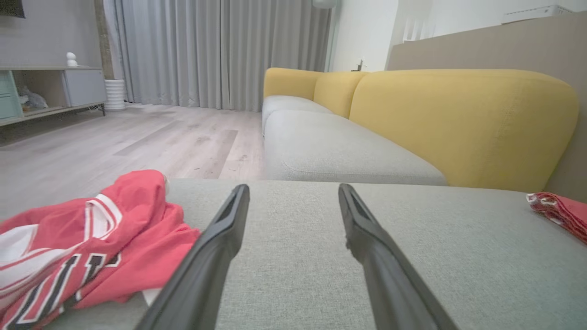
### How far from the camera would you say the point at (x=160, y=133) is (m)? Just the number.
1.987

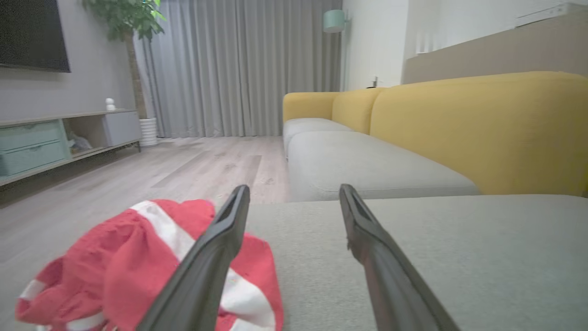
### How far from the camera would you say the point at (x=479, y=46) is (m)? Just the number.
1.081

